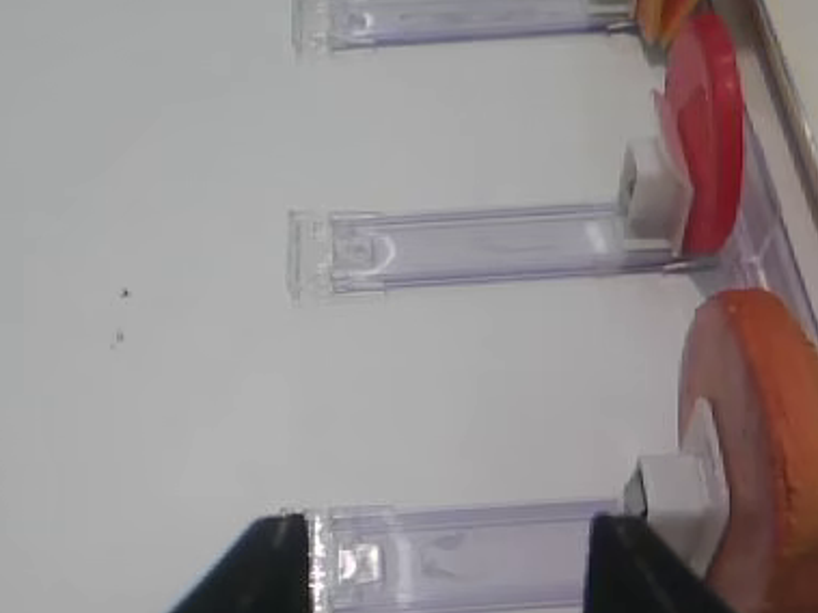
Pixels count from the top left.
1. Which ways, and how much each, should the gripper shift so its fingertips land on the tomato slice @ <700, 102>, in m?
right 0.086 meters; up 0.008 meters; forward 0.244 meters
